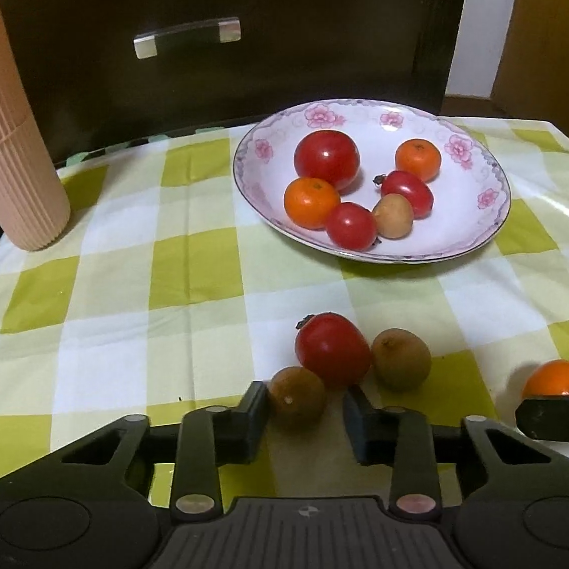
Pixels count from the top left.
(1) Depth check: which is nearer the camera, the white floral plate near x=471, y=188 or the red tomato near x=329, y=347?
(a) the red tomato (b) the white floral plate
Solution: (a)
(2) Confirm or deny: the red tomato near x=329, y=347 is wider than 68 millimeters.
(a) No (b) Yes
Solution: (a)
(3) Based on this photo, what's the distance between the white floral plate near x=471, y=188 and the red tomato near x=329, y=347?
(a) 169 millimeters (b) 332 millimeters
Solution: (a)
